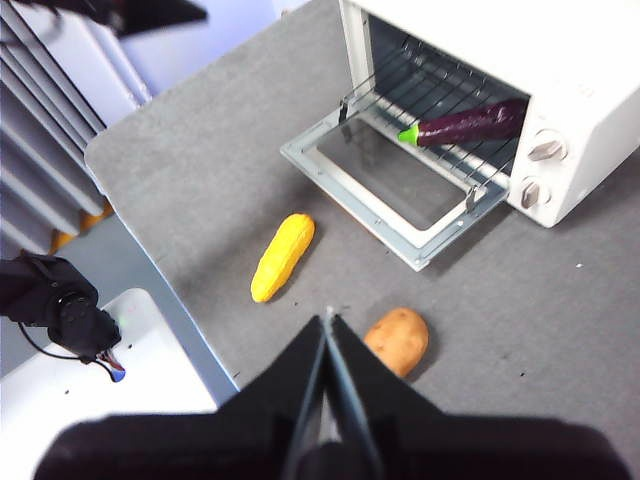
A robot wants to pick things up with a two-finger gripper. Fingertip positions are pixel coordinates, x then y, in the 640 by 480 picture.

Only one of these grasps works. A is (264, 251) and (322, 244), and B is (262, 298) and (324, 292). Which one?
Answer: A

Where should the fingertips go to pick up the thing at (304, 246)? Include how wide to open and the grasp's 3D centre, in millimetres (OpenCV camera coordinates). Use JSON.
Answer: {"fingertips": [[265, 245], [310, 266]], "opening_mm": 77, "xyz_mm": [-55, 24, 614]}

